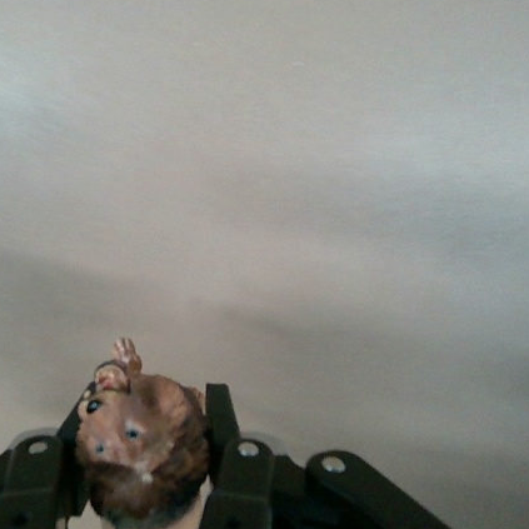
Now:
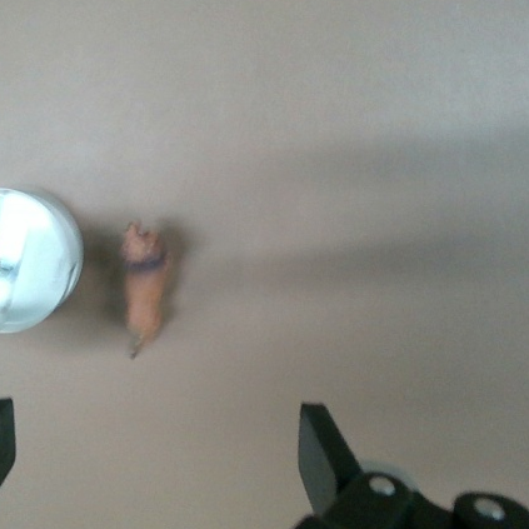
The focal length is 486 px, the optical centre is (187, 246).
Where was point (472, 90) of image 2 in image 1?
[189, 177]
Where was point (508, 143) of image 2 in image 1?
[224, 272]
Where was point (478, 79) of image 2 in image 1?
[201, 163]
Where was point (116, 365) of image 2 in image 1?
out of view
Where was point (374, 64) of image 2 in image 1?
[53, 90]
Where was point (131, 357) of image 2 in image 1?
out of view
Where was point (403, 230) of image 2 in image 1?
[47, 352]
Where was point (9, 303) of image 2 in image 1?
out of view
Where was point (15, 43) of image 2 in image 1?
out of view
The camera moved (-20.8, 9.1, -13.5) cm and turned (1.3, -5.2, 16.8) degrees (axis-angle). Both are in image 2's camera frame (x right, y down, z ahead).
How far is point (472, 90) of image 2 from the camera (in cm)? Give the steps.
Match in image 1: (189, 177)
Lens distortion: small
With the camera's turn undone = (189, 177) rotated by (-1.3, 5.2, -16.8) degrees = (214, 184)
Disparity in x = 214 - 472 = -258 px
Pixels from centre = 214 - 187 = 27 px
Depth = (focal length * move right - pixels from centre * move ahead) / disparity = (486 * (-20.8) - 27 * (-13.5)) / (-258) = (-10108.8 - (-364.5)) / (-258) = -9744.3 / (-258) = 37.8 cm
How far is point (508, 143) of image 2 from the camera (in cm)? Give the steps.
Match in image 1: (224, 272)
Lens distortion: small
With the camera's turn undone = (224, 272) rotated by (-1.3, 5.2, -16.8) degrees = (276, 265)
Disparity in x = 276 - 508 = -232 px
Pixels from centre = 276 - 187 = 89 px
Depth = (focal length * move right - pixels from centre * move ahead) / disparity = (486 * (-20.8) - 89 * (-13.5)) / (-232) = (-10108.8 - (-1201.5)) / (-232) = -8907.3 / (-232) = 38.4 cm
